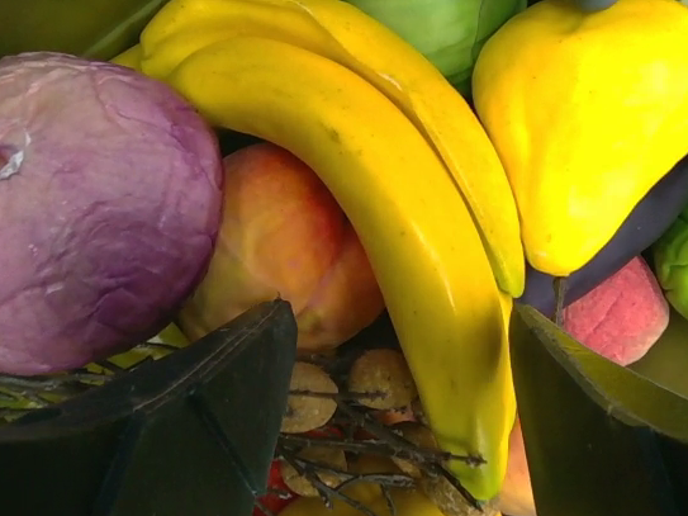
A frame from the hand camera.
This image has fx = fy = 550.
Input: Which one's further back, the yellow pear-shaped squash @ (594, 107) or the wrinkled purple round vegetable @ (37, 209)? Format: JSON
Output: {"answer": "yellow pear-shaped squash"}
Input: In this picture, how far from the camera is the glossy yellow toy bananas @ (379, 183)? In centimetres, please. Format: JSON
Output: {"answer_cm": 13.5}
Input: By how much does the camera's distance to the spot at pixel (336, 503) exceed its distance to the spot at pixel (248, 171)? In centimetres, please. Format: JSON
Output: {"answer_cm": 3.3}
Input: Of the spot at pixel (66, 162) and the spot at pixel (591, 254), which is a longer way from the camera? Format: JSON
Output: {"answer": "spot at pixel (591, 254)"}
Input: What is the distance between the camera and the spot at pixel (483, 443)? In centimetres, please. Format: JSON
Output: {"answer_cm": 14.6}
Input: Let me know the depth of the spot at pixel (292, 137). In centimetres, please. Format: JSON
Output: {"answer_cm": 14.3}
Input: Tell me the distance between the camera and the spot at pixel (233, 9). In centimetres, please. Format: JSON
Output: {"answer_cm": 15.4}
